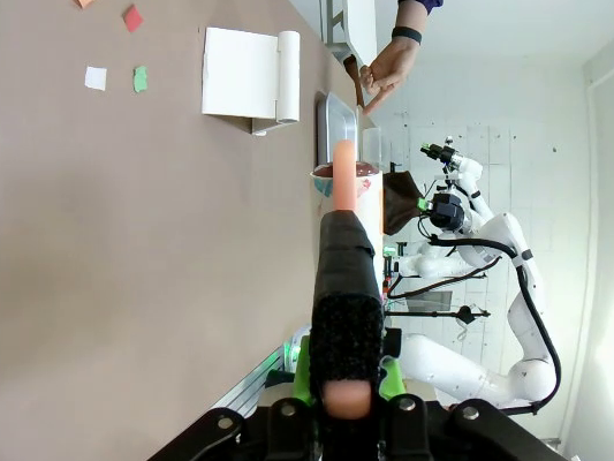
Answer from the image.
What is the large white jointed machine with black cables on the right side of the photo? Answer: A robotic arm.
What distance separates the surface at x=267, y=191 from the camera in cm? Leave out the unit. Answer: 62
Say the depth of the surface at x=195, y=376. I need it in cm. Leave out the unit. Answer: 43
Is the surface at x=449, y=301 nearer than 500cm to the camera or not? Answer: yep
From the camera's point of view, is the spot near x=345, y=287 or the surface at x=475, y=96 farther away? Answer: surface at x=475, y=96
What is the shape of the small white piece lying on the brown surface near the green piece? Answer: The small white piece is roughly square.
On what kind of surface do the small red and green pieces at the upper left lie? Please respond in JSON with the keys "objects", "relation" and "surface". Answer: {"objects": "small red and green pieces", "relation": "on", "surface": "brown tabletop"}
